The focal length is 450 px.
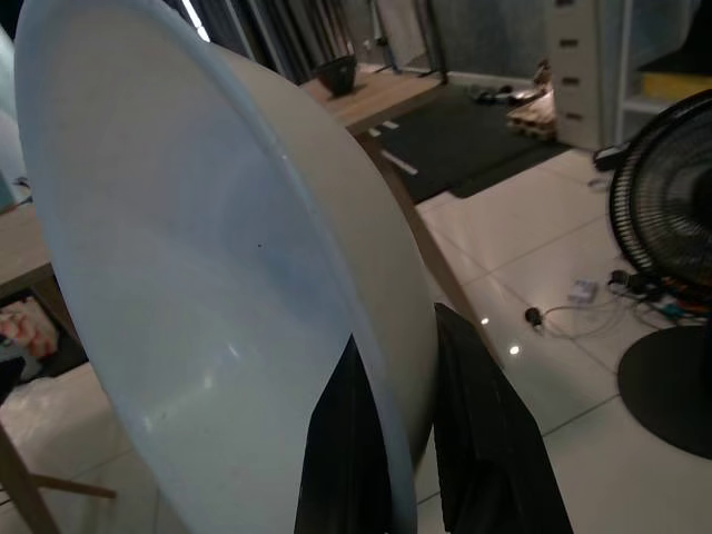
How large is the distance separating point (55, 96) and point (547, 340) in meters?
1.100

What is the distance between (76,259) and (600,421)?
95.1 cm

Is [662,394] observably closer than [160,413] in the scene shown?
No

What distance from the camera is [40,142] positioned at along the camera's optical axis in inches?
5.08

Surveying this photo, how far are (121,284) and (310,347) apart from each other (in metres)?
0.075

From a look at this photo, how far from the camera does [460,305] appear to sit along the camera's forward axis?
0.958 metres

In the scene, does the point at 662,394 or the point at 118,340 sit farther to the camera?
the point at 662,394

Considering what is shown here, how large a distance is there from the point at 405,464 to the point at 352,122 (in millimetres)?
664

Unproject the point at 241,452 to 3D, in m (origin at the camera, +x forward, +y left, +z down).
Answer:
(0.156, 0.040, 0.065)

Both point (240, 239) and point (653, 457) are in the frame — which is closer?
point (240, 239)

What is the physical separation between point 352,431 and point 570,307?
1179 mm

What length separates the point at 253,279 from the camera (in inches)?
6.10

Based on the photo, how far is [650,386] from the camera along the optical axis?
0.876 m

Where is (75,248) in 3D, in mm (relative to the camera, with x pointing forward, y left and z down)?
(157, 99, -5)

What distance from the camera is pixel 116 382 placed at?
0.168 metres

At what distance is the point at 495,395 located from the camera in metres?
0.072

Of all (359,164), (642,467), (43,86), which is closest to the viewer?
(359,164)

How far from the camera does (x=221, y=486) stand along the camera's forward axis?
0.495ft

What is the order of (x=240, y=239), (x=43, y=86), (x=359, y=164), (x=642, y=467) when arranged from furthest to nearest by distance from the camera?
(x=642, y=467), (x=240, y=239), (x=43, y=86), (x=359, y=164)

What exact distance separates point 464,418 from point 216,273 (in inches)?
4.56

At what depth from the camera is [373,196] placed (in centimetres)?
7.3

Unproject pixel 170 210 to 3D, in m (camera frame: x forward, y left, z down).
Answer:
(0.151, 0.063, -0.018)

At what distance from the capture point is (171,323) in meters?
0.168
